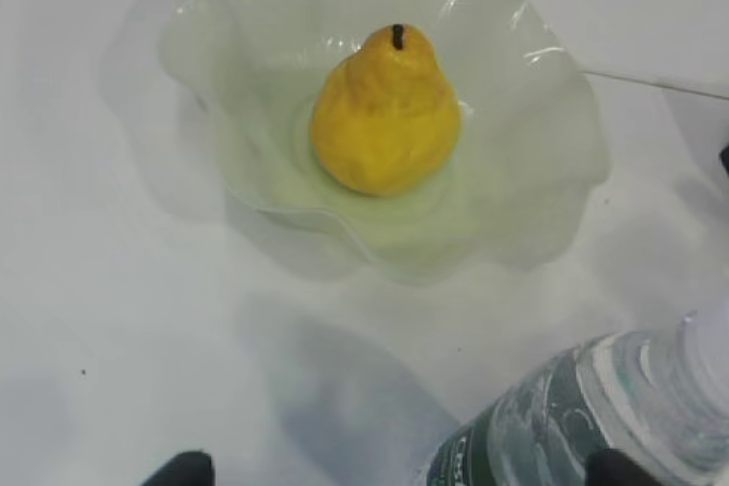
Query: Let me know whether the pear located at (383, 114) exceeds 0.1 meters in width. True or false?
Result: False
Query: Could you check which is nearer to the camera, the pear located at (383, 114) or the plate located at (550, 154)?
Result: Looks like the pear.
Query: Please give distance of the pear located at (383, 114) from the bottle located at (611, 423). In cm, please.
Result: Estimated: 18.7 centimeters.
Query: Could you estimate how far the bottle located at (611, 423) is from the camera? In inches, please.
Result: The depth is 7.8 inches.
